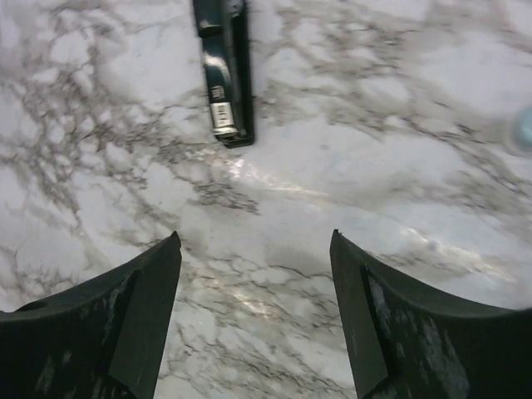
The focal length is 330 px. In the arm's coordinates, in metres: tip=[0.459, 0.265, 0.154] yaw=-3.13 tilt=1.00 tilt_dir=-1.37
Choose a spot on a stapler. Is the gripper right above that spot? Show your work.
Stapler: pixel (220, 18)
Going straight down, the gripper lands at: (306, 239)
Gap right in the picture ≈ -0.054 m
Gap up in the picture ≈ 0.175 m
Picture right, in the arm's axes = (cos(yaw), sin(yaw)) = (cos(-3.13), sin(-3.13)) = (-1.000, -0.012)
Picture up, in the arm's axes = (-sin(yaw), cos(yaw)) = (0.012, -1.000)
Move = gap right × picture right + gap up × picture up = -0.054 × (-1.000, -0.012) + 0.175 × (0.012, -1.000) = (0.056, -0.174) m
Goal = tip + move = (0.459, 0.265) + (0.056, -0.174) = (0.515, 0.091) m
Distance to move = √(0.056² + (-0.174)²) = 0.183 m
Lined up (within 0.02 m)? 0.183 ≥ 0.02, so no
